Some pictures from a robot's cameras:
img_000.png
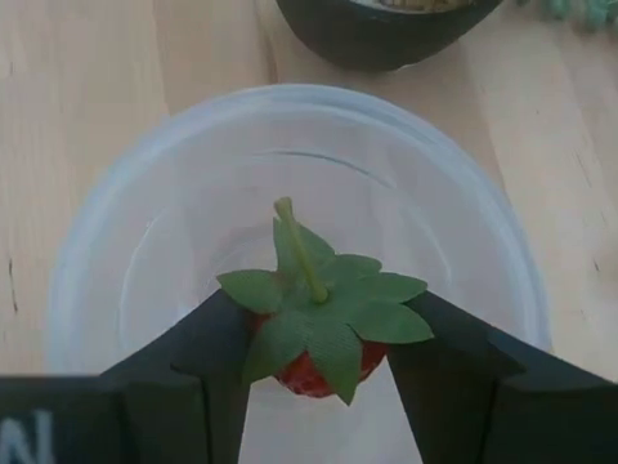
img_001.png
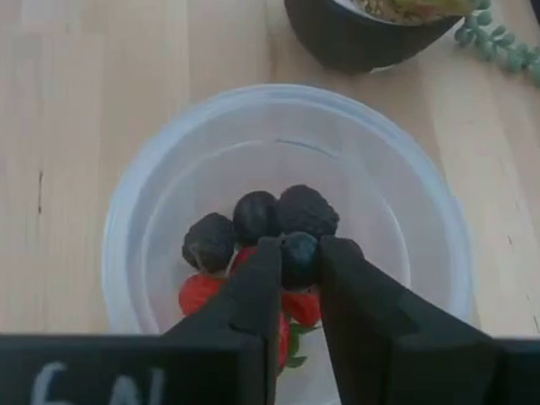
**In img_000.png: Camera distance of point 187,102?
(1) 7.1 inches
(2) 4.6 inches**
1

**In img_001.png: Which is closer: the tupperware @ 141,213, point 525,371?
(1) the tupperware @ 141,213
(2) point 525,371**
2

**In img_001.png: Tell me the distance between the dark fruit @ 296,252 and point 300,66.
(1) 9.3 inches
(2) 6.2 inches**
2

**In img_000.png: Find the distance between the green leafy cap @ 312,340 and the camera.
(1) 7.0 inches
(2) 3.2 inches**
2

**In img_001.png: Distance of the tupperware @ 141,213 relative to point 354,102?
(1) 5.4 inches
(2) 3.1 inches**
2

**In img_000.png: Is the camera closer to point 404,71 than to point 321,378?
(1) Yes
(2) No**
2

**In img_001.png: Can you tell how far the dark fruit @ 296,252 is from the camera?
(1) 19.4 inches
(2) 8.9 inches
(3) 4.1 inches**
3

